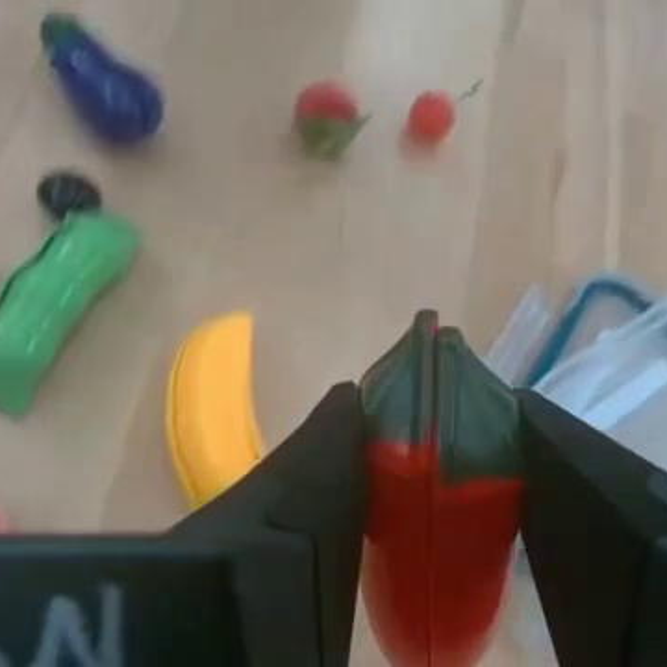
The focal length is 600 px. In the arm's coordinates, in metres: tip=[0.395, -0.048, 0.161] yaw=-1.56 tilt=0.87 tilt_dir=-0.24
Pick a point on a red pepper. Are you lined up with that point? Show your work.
Red pepper: at (425, 528)
Going straight down, the gripper lands at: (437, 433)
Offset right in the image ≈ -0.008 m
Offset up in the image ≈ -0.020 m
Image right, in the arm's axes = (cos(yaw), sin(yaw)) = (cos(-1.56), sin(-1.56)) = (0.011, -1.000)
Image up, in the arm's axes = (-sin(yaw), cos(yaw)) = (1.000, 0.011)
Move = offset right × image right + offset up × image up = -0.008 × (0.011, -1.000) + (-0.020) × (1.000, 0.011) = (-0.020, 0.008) m
New position = tip + move = (0.395, -0.048) + (-0.020, 0.008) = (0.375, -0.040) m
Length of the move = √((-0.020)² + 0.008²) = 0.022 m
Lined up (within 0.02 m)? 0.022 ≥ 0.02, so no
